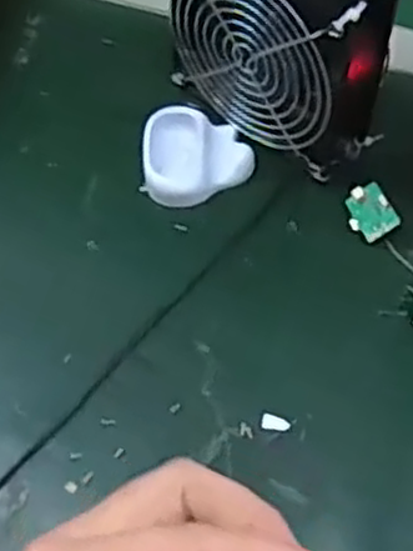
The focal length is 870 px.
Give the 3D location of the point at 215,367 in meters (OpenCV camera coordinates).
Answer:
(0.004, 0.045, 0.439)

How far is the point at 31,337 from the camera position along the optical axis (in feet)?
1.467

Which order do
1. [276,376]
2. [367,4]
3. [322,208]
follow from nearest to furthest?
[367,4]
[276,376]
[322,208]

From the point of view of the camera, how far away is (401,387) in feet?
1.418

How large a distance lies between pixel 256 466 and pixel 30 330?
133 millimetres

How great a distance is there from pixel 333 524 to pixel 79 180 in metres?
0.234

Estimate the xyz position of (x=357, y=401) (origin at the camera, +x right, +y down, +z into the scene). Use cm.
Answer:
(7.3, 6.0, 43.1)

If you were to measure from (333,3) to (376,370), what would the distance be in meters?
0.178

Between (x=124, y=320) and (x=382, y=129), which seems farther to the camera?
(x=382, y=129)

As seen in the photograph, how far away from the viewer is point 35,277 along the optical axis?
46.5 cm

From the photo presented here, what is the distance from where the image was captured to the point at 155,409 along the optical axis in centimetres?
42.9

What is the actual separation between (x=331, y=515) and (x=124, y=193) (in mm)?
209

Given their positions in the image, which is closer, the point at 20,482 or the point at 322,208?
the point at 20,482

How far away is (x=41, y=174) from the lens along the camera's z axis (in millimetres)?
504

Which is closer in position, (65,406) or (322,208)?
(65,406)

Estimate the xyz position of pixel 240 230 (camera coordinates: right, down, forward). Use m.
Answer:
(0.018, -0.025, 0.478)

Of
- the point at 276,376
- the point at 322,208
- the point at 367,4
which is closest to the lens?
the point at 367,4

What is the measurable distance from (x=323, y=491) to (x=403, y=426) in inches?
1.98

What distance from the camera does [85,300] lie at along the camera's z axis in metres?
0.459

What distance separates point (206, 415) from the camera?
42.7cm

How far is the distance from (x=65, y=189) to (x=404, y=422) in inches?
8.84

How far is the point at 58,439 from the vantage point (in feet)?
1.389

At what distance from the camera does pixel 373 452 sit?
0.417 m
